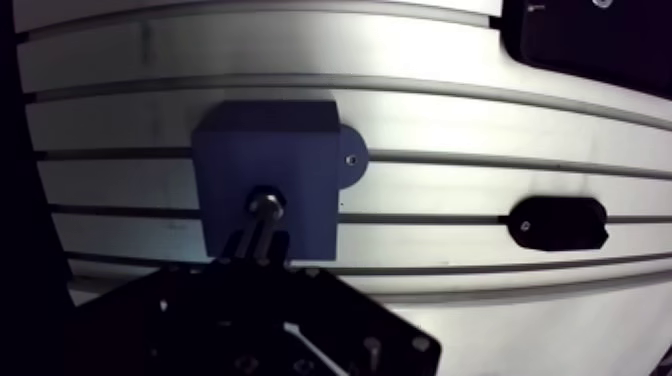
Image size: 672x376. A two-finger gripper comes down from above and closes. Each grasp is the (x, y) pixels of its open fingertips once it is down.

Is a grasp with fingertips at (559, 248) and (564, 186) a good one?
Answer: Yes

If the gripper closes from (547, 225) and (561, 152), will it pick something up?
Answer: No

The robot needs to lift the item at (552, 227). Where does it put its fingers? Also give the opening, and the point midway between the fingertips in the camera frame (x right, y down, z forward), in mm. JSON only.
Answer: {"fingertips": [[530, 263], [577, 178]], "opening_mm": 85, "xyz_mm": [184, 20, 279]}

